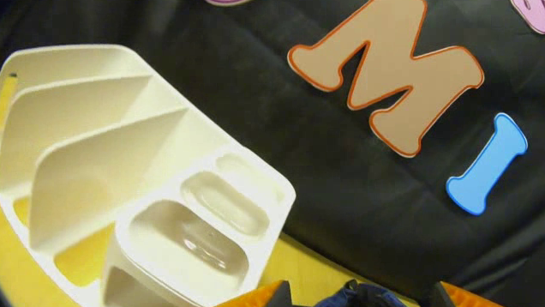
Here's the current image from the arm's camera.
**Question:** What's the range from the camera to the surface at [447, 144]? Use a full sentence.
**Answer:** The surface at [447, 144] lies at roughly 0.51 m from the camera.

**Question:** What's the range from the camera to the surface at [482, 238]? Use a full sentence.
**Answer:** The surface at [482, 238] lies at roughly 0.54 m from the camera.

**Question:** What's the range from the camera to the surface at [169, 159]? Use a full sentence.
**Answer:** The surface at [169, 159] lies at roughly 0.37 m from the camera.

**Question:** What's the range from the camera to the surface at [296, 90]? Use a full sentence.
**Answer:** The surface at [296, 90] lies at roughly 0.50 m from the camera.

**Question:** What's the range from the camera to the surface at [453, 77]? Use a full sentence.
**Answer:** The surface at [453, 77] lies at roughly 0.45 m from the camera.

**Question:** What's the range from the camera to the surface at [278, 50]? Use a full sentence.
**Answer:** The surface at [278, 50] lies at roughly 0.48 m from the camera.

